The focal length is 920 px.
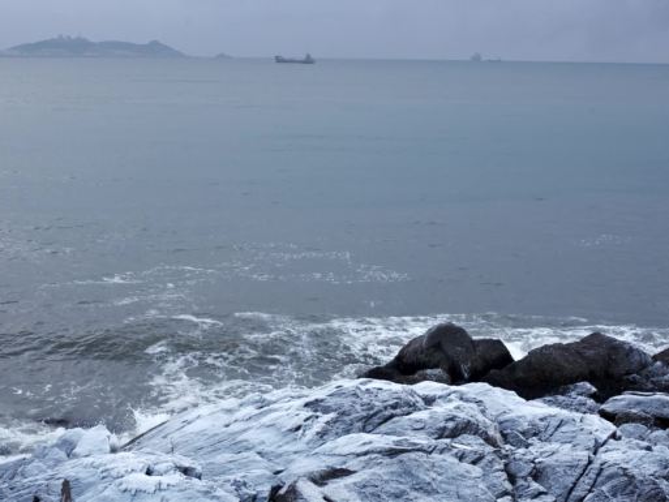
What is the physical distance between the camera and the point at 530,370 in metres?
33.6

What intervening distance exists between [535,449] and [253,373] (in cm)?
1595

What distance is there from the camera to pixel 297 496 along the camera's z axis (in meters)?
20.1

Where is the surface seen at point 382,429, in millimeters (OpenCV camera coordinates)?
(1251, 4628, 23808)

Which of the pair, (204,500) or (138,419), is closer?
(204,500)

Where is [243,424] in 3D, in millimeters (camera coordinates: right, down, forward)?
(-2487, 4729, 25130)

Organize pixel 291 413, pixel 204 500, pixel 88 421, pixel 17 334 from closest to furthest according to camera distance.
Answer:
pixel 204 500, pixel 291 413, pixel 88 421, pixel 17 334

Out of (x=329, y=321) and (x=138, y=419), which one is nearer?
(x=138, y=419)

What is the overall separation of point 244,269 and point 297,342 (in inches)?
454

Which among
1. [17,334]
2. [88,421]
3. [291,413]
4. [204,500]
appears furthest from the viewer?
[17,334]

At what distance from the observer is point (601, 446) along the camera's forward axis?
23513 mm

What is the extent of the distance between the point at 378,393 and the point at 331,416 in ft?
5.61

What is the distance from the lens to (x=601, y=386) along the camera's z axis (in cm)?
3372

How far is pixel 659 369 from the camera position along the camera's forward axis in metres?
34.5

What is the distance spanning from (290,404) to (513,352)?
16405mm

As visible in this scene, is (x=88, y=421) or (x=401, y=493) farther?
(x=88, y=421)

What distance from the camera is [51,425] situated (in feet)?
106

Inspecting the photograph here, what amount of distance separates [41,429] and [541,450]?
699 inches

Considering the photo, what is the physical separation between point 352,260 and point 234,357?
1635 cm

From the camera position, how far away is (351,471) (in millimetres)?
21434

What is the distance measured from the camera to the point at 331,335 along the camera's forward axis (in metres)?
41.4

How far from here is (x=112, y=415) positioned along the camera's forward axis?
33.5m

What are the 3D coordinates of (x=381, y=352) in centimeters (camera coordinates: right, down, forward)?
(200, 433, 3916)
